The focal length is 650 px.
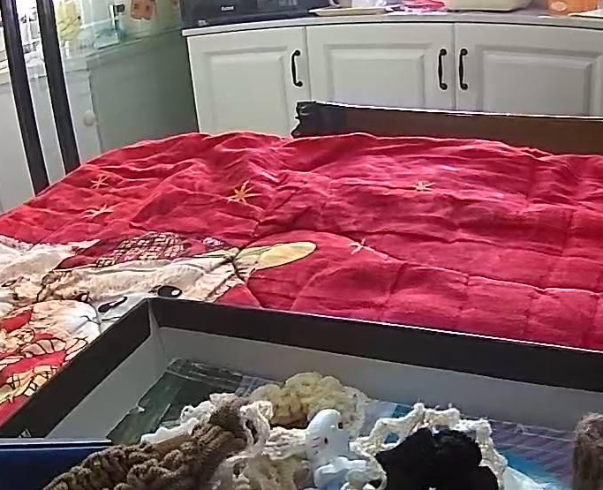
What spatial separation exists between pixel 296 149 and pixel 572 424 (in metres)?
0.40

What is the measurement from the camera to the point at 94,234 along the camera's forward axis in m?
0.47

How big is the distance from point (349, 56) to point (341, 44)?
0.136 feet

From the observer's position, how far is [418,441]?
122 mm

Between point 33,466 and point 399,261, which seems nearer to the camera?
point 33,466

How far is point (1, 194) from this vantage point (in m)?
2.63

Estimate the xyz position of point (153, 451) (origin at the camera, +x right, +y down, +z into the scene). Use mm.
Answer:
(-43, 56, 176)

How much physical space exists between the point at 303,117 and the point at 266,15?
1.32 metres

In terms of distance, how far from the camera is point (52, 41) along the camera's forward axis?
5.737 feet

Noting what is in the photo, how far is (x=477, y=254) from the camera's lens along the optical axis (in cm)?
36.0

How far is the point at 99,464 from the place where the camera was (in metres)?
0.17

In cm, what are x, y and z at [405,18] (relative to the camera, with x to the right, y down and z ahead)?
(25.6, -61.8, 169.4)

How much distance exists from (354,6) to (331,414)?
1833 millimetres

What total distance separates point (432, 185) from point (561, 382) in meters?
0.26

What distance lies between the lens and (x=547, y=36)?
1531mm

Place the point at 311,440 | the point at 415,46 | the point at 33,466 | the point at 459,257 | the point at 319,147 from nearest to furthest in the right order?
the point at 33,466
the point at 311,440
the point at 459,257
the point at 319,147
the point at 415,46

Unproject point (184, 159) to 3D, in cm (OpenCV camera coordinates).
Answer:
(-11.0, -8.1, 60.4)

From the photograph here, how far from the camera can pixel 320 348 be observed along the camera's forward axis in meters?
0.25

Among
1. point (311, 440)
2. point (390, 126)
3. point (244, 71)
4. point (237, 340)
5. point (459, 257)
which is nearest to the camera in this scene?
point (311, 440)

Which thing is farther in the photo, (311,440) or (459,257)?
(459,257)

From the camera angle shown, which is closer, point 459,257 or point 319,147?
point 459,257

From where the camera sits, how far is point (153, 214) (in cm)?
48.9

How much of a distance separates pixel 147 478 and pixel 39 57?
6.181 ft
